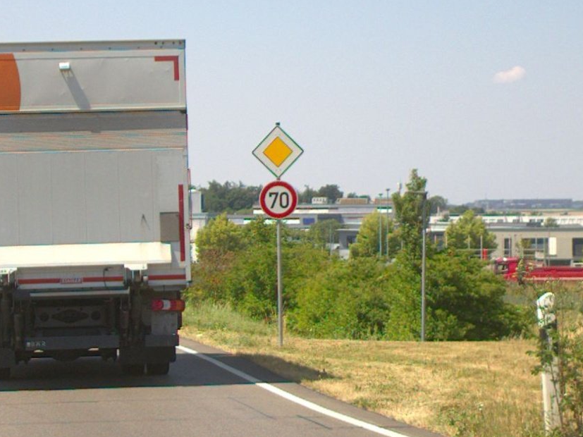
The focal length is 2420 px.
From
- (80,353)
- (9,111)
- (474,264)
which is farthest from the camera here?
(474,264)

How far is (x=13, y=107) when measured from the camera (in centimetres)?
2444

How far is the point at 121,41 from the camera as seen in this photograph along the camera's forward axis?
24.6 meters

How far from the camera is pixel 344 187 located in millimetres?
36842

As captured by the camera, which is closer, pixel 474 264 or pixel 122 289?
pixel 122 289

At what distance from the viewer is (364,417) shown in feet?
64.4

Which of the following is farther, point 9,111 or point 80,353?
point 80,353

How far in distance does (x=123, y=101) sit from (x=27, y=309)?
7.66ft

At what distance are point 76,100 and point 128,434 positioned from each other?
7240 millimetres

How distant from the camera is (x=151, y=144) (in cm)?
2458

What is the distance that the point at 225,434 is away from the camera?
17.8 metres

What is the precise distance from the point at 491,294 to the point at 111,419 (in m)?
52.9

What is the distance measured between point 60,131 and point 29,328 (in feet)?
6.84

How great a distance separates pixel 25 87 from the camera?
80.3ft

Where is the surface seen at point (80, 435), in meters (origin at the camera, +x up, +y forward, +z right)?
(-1.61, 18.00, -1.58)

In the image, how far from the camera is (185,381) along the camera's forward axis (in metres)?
25.5

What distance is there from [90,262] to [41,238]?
0.55m

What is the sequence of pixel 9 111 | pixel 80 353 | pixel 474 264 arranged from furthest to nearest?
1. pixel 474 264
2. pixel 80 353
3. pixel 9 111

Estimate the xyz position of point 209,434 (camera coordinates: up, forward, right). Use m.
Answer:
(-1.59, 17.81, -0.60)

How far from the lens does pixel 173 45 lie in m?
24.7

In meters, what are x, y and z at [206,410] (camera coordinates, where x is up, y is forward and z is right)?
(-1.62, 20.42, -0.72)

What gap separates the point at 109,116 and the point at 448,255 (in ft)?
152

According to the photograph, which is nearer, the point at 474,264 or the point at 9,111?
the point at 9,111
